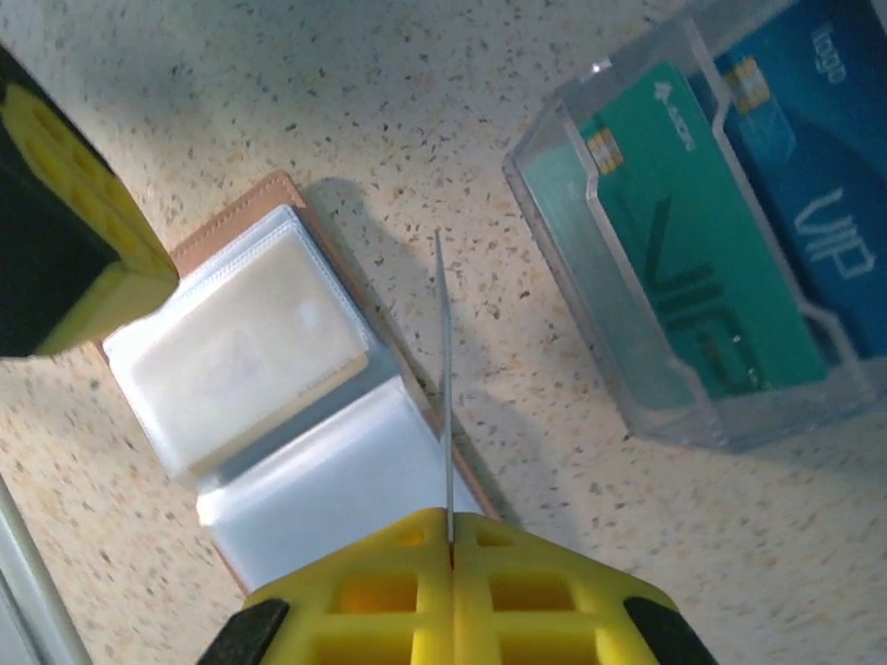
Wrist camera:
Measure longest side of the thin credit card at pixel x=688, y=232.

8.6 cm

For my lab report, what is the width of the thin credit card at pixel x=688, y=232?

3.4 cm

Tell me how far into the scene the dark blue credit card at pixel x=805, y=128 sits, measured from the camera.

12.7 cm

